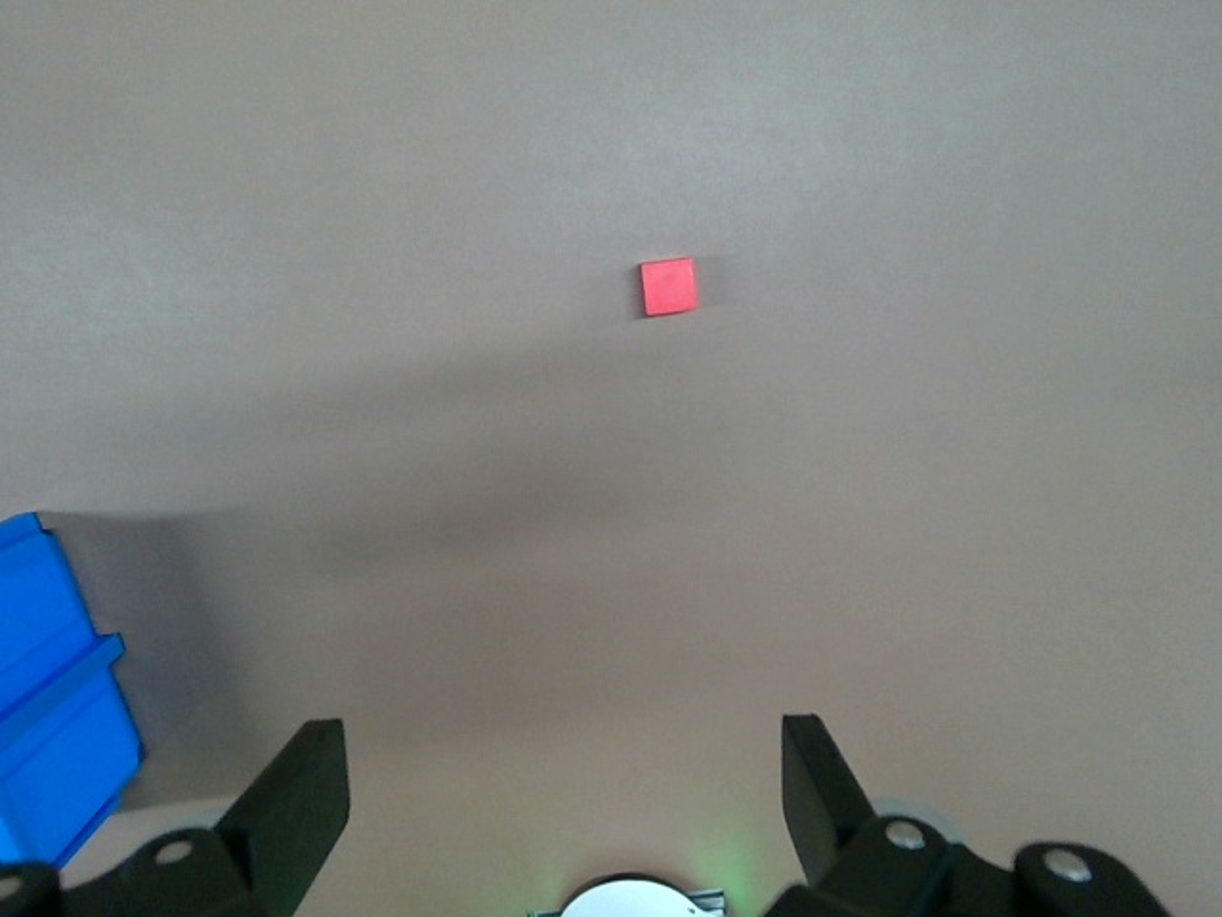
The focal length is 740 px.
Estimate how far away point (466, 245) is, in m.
0.531
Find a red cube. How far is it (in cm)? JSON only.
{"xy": [669, 285], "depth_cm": 50.8}
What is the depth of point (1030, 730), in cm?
64.2
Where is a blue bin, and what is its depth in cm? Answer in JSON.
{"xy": [48, 707], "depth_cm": 54.5}
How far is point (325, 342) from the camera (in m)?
0.551
